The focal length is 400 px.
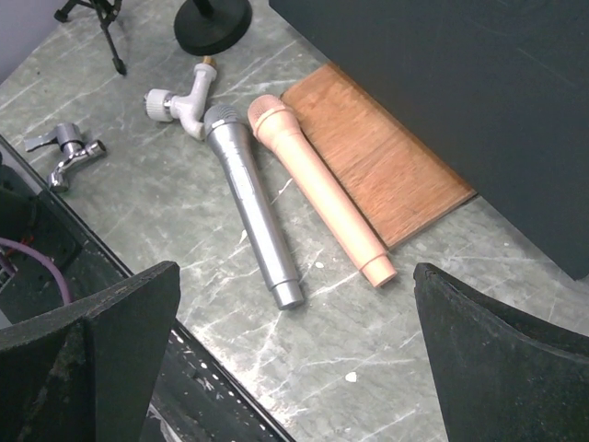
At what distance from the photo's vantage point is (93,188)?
0.51 metres

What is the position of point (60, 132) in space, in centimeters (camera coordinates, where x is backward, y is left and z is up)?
(-51.5, 29.8, 11.3)

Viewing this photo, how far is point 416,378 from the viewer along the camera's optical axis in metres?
0.34

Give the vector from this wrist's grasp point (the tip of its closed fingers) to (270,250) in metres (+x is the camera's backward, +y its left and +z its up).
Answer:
(-0.232, 0.023, -0.009)

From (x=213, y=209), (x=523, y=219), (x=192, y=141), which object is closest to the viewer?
(x=523, y=219)

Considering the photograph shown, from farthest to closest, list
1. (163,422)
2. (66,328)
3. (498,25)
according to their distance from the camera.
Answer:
(163,422) > (498,25) > (66,328)

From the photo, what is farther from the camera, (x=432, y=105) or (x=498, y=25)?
(x=432, y=105)

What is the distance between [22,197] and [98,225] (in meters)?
0.10

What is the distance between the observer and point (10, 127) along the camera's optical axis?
0.59 m

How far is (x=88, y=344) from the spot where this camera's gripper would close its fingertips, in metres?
0.07

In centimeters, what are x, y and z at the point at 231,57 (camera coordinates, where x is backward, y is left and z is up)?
(-51.7, 8.1, 21.1)

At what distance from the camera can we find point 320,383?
356 mm

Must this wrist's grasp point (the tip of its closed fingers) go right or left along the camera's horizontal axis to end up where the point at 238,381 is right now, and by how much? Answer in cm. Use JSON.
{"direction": "left", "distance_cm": 5.2}

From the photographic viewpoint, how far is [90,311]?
9.7 centimetres

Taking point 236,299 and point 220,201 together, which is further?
point 220,201

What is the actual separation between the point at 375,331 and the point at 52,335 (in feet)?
1.02

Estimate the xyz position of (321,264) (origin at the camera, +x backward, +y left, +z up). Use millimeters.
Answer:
(-391, -27, -43)

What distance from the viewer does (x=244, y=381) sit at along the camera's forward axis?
0.38 metres

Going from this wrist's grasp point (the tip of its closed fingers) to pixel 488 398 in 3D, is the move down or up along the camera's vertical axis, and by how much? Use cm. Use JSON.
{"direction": "down", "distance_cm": 2.0}

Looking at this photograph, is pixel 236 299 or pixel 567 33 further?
pixel 236 299

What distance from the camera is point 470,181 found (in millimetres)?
341

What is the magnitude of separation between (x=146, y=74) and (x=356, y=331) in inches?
17.23

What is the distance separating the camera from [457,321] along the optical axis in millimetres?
102

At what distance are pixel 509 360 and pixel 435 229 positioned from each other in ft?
1.02

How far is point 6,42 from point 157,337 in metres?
0.73

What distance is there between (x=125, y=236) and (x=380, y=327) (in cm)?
30.5

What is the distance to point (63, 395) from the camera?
3.26 inches
